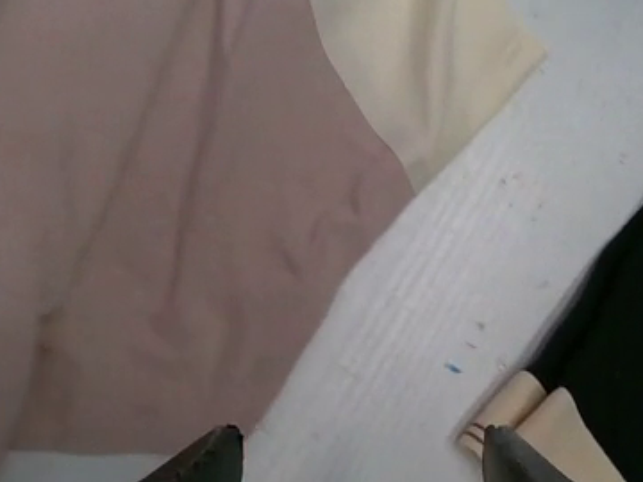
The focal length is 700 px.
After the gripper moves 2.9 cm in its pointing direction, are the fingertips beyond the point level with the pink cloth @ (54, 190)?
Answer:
no
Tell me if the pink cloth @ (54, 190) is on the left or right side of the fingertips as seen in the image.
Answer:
left
